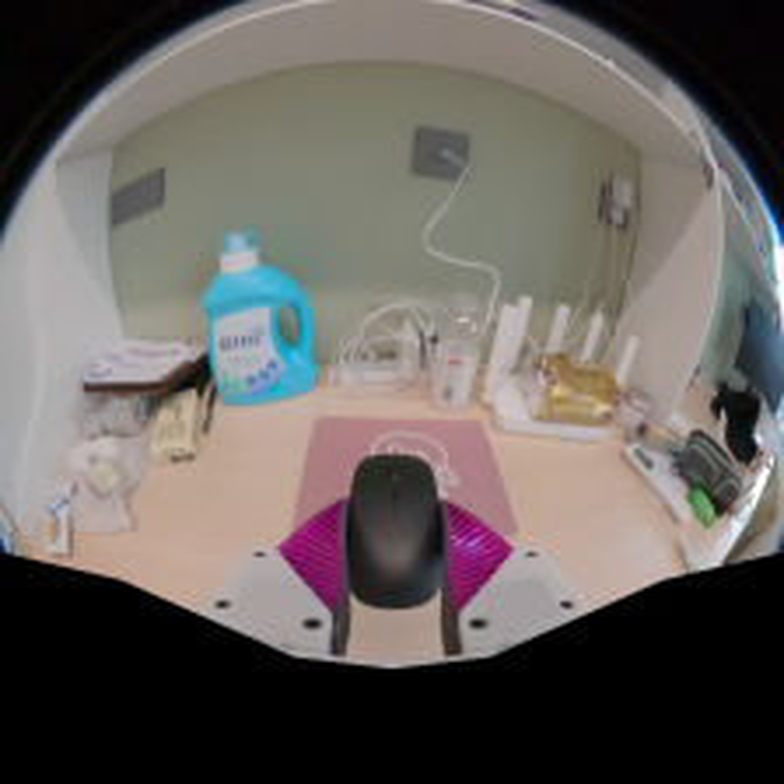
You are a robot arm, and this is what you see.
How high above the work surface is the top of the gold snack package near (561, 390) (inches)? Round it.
4
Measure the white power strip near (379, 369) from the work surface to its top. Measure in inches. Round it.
1
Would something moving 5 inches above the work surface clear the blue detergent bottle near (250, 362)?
no
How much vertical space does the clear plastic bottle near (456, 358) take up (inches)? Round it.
7
